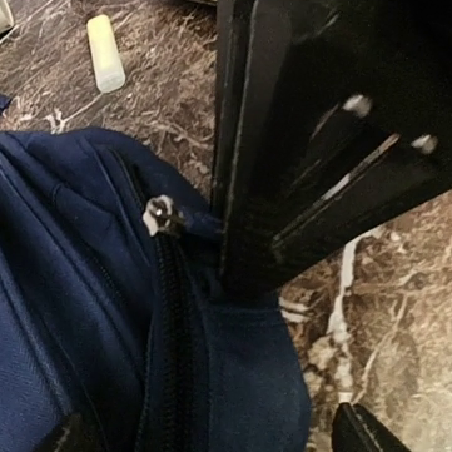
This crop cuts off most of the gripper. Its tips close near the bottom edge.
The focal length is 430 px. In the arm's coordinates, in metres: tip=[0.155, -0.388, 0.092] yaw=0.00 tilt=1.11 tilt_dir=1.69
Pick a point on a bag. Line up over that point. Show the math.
Bag: at (21, 346)
Where the gripper would land: (232, 440)
Error right in the picture ≈ -0.057 m
Error up in the picture ≈ 0.023 m
Picture right, in the arm's axes = (cos(yaw), sin(yaw)) = (cos(0.00), sin(0.00)) = (1.000, 0.000)
Picture up, in the arm's axes = (-sin(yaw), cos(yaw)) = (0.000, 1.000)
Move = error right × picture right + error up × picture up = -0.057 × (1.000, 0.000) + 0.023 × (0.000, 1.000) = (-0.057, 0.023) m
Target = tip + move = (0.155, -0.388) + (-0.057, 0.023) = (0.098, -0.365) m
Length of the move = √((-0.057)² + 0.023²) = 0.061 m
Already lined up (within 0.02 m)? 0.061 ≥ 0.02, so no
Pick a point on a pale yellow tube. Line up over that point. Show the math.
Pale yellow tube: at (108, 66)
Where the gripper would land: (232, 440)
Error right in the picture ≈ -0.099 m
Error up in the picture ≈ 0.277 m
Picture right, in the arm's axes = (cos(yaw), sin(yaw)) = (cos(0.00), sin(0.00)) = (1.000, 0.000)
Picture up, in the arm's axes = (-sin(yaw), cos(yaw)) = (0.000, 1.000)
Move = error right × picture right + error up × picture up = -0.099 × (1.000, 0.000) + 0.277 × (0.000, 1.000) = (-0.099, 0.277) m
Target = tip + move = (0.155, -0.388) + (-0.099, 0.277) = (0.056, -0.111) m
Length of the move = √((-0.099)² + 0.277²) = 0.294 m
Already lined up (within 0.02 m)? 0.294 ≥ 0.02, so no
